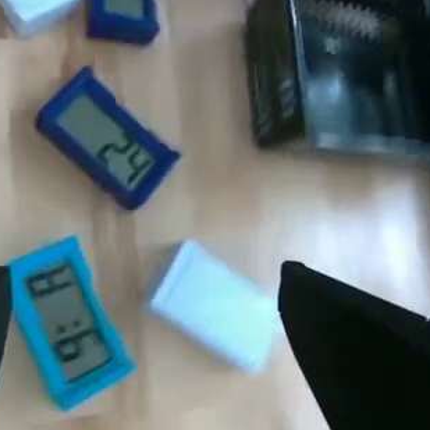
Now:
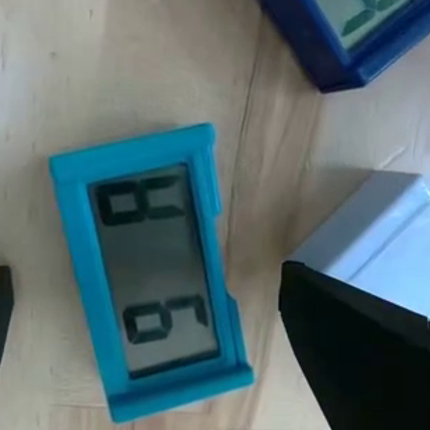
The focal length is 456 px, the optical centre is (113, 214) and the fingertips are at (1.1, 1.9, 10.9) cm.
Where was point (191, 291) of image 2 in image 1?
[87, 327]
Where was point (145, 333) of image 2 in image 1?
[68, 355]
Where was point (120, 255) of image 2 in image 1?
[45, 313]
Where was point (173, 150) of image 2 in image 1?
[61, 252]
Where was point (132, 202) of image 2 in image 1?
[46, 283]
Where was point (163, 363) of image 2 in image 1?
[82, 373]
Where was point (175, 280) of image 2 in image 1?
[77, 322]
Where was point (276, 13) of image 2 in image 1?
[96, 179]
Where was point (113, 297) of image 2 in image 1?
[47, 337]
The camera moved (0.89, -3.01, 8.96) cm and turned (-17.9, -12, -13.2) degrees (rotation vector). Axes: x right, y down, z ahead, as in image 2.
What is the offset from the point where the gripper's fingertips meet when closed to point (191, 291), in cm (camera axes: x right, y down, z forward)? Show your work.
In image 1: (87, 327)
Lens distortion: small
Without the rotation = (87, 327) rotated by (17.9, 12, 13.2) degrees = (174, 186)
Disparity in y = 186 - 291 = -105 px
Pixels from centre = 186 - 214 = -28 px
Depth = (focal length × move down - pixels from centre × move ahead) / disparity = (456 × (-3.01) - (-28) × 8.96) / (-105) = (-1372.56 - (-250.88)) / (-105) = -1121.68 / (-105) = 10.7 cm
Right of the camera = (x - centre x) × depth / focal length = (191 - 113) × 10.7 / 456 = 1.8 cm
Down from the camera = (y - centre y) × depth / focal length = (291 - 214) × 10.7 / 456 = 1.8 cm
From the fingertips = (right, down, depth) - fingertips = (1.8, 1.8, 10.7) - (1.1, 1.9, 10.9) = (0.7, -0.1, -0.2) cm
Between the fingers? yes
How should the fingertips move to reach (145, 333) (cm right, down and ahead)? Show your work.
In image 1: (68, 355)
Lens distortion: small
Without the rotation = (68, 355) rotated by (17.9, 12, 13.2) degrees = (150, 206)
Disparity in y = 206 - 333 = -127 px
Pixels from centre = 206 - 214 = -8 px
Depth = (focal length × move down - pixels from centre × move ahead) / disparity = (456 × (-3.01) - (-8) × 8.96) / (-127) = (-1372.56 - (-71.68)) / (-127) = -1300.88 / (-127) = 10.2 cm
Right of the camera = (x - centre x) × depth / focal length = (145 - 113) × 10.2 / 456 = 0.7 cm
Down from the camera = (y - centre y) × depth / focal length = (333 - 214) × 10.2 / 456 = 2.7 cm
From the fingertips = (right, down, depth) - fingertips = (0.7, 2.7, 10.2) - (1.1, 1.9, 10.9) = (-0.4, 0.8, -0.7) cm
Between the fingers? yes
